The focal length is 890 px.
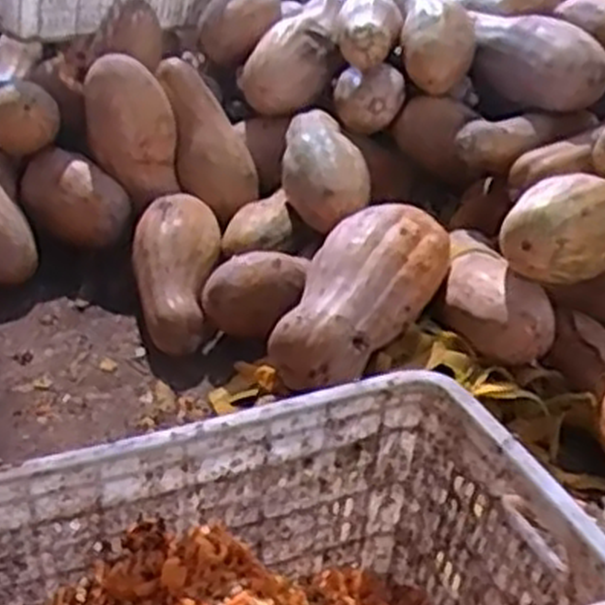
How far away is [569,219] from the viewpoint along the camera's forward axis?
3.820 feet

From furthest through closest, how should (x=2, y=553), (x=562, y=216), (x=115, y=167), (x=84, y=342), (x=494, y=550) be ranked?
(x=115, y=167) → (x=84, y=342) → (x=562, y=216) → (x=494, y=550) → (x=2, y=553)

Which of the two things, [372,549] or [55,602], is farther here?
[372,549]

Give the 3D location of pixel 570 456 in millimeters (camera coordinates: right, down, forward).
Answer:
(333, 196, 1155)

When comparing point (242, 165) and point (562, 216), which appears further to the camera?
point (242, 165)

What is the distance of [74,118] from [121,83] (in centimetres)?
17.3

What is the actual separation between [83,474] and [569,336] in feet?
2.493

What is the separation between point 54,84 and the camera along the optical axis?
151.0 centimetres

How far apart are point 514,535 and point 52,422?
630mm

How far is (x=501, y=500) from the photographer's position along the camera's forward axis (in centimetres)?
79.1

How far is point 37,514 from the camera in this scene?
2.355 feet

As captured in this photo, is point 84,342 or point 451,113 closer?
point 84,342

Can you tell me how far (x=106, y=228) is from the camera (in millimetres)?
1393

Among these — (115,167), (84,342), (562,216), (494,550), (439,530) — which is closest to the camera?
(494,550)

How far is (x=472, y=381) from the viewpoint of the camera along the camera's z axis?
1222mm

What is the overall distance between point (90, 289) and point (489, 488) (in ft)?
2.533

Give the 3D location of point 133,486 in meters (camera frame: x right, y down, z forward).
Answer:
(-0.146, 0.160, 0.748)

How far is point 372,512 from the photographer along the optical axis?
0.920m

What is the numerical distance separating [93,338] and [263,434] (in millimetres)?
576

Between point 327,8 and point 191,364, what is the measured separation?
2.598ft

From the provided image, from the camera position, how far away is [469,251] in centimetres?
137.5

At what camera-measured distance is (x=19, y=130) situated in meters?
1.397

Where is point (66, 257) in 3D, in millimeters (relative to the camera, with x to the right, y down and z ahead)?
(-369, -71, 1370)
